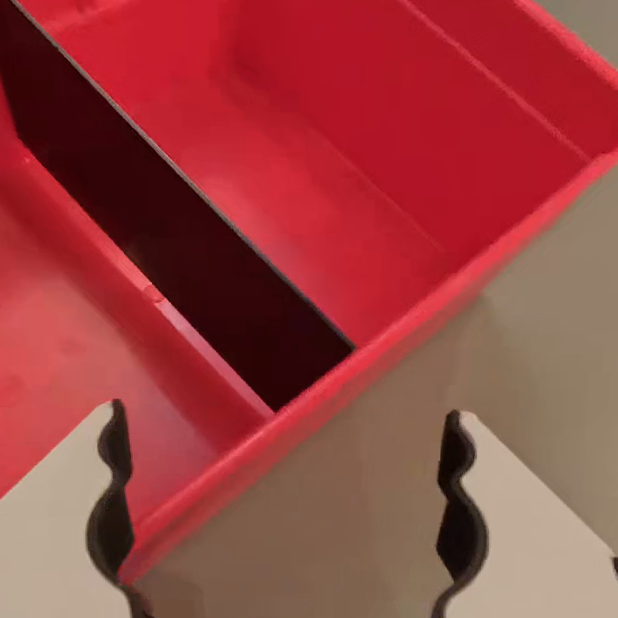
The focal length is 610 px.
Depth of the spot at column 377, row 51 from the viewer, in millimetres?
306 mm
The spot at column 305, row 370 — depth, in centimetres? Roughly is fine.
21 cm
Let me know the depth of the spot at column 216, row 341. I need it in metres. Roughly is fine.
0.25 m
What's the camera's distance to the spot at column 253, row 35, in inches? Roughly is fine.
14 in
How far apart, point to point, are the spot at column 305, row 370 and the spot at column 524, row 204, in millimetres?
131 mm
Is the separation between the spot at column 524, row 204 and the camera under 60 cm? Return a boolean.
true
